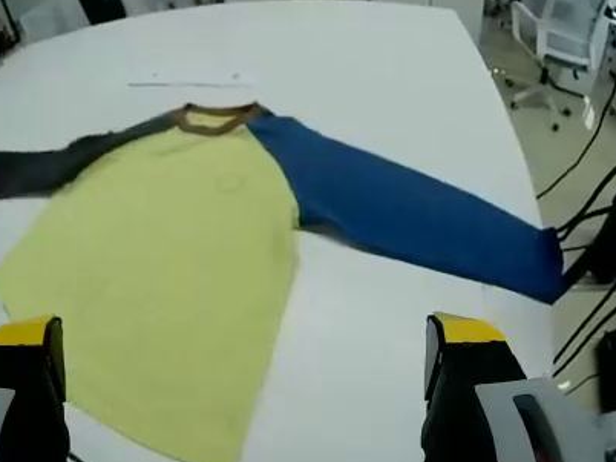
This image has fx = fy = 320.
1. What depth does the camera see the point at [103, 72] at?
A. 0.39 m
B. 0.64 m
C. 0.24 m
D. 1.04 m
B
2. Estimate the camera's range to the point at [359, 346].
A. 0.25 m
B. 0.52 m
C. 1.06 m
A
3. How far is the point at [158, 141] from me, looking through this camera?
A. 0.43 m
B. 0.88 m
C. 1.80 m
A
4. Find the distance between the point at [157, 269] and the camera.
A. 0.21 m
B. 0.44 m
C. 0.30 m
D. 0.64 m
C
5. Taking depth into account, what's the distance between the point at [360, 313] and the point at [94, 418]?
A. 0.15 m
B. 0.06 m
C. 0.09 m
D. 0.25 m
D
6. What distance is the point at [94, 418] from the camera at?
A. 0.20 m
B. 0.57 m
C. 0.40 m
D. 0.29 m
A
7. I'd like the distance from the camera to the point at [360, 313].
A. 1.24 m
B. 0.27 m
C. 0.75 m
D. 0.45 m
B
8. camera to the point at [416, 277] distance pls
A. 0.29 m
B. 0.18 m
A
